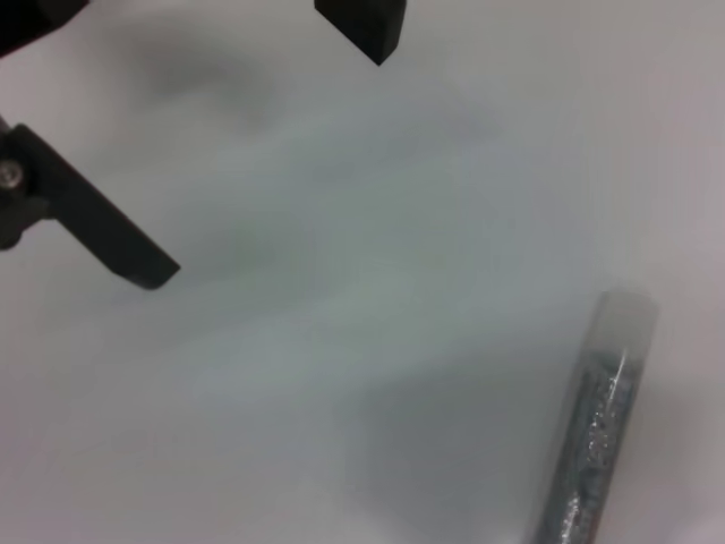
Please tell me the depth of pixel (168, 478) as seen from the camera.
about 0.198 meters

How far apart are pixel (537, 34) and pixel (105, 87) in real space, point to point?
about 0.137 meters

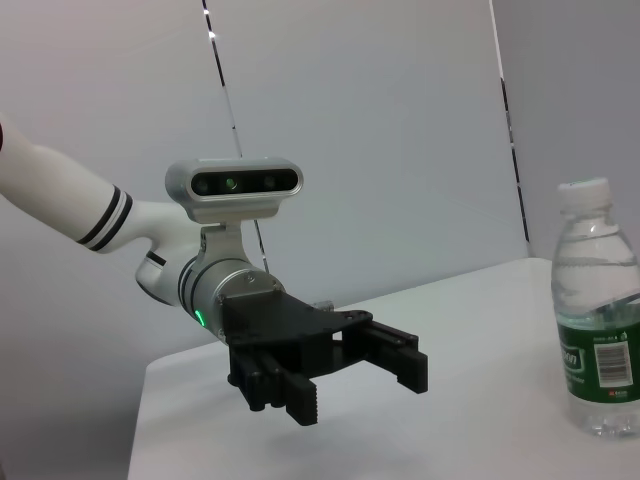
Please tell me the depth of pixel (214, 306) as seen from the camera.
about 0.433 meters

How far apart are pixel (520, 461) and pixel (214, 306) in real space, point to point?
about 0.239 meters

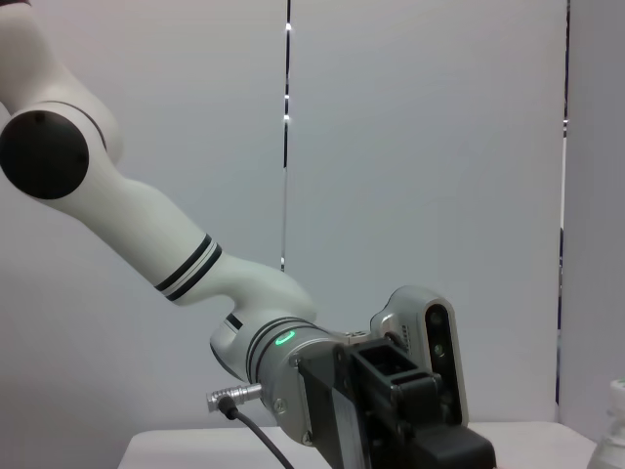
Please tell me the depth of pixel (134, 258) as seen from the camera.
about 0.449 meters

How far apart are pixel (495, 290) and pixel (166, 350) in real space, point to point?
about 0.470 meters

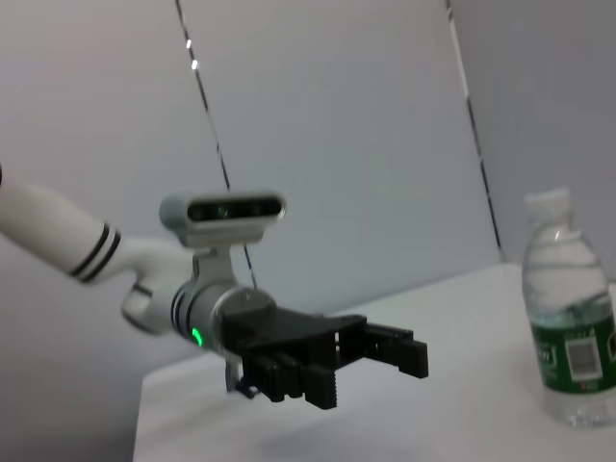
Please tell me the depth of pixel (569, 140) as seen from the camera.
about 0.749 meters

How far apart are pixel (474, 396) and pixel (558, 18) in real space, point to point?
about 0.467 meters

